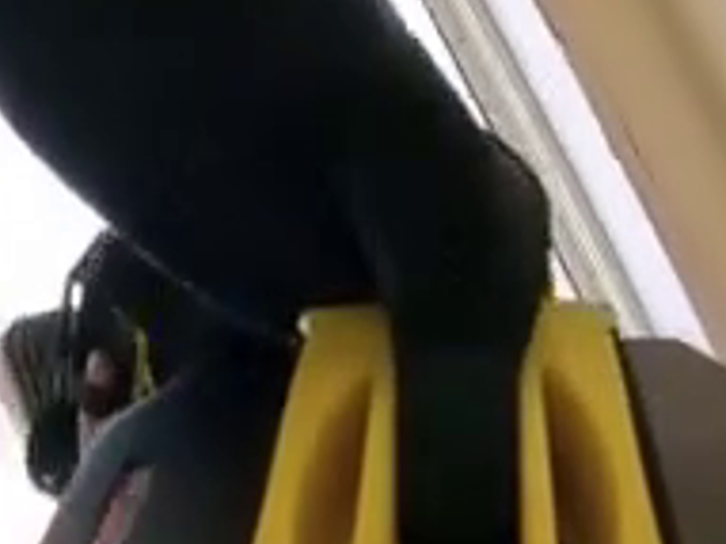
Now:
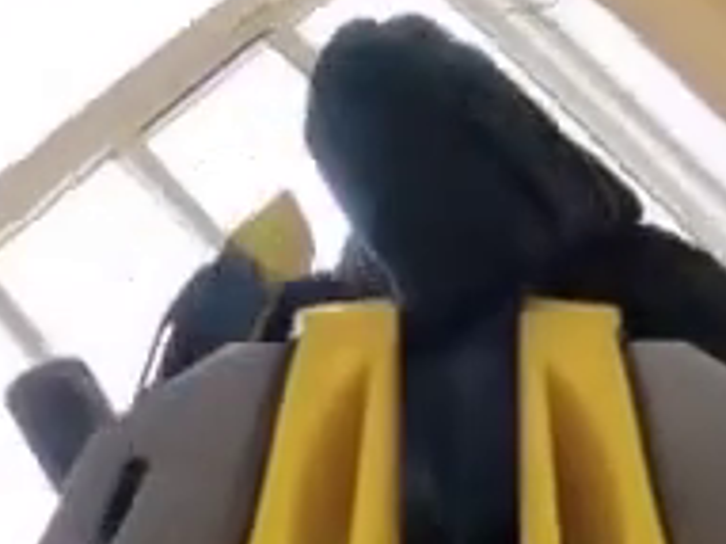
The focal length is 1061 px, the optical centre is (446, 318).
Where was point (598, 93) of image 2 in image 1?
[525, 116]
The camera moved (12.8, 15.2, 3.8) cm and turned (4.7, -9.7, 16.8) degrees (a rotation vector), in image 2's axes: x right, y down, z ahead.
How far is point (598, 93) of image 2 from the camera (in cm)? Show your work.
Match in image 1: (525, 116)
Lens distortion: small
With the camera's turn undone = (525, 116) rotated by (-4.7, 9.7, -16.8) degrees = (654, 160)
Shift in y = 160 - 93 = 67 px
Pixels from centre = 160 - 318 = -158 px
Depth = (focal length * move down - pixels from centre * move ahead) / shift = (1061 * 15.2 - (-158) * 3.8) / 67 = (16127.2 - (-600.4)) / 67 = 16727.6 / 67 = 249.7 cm
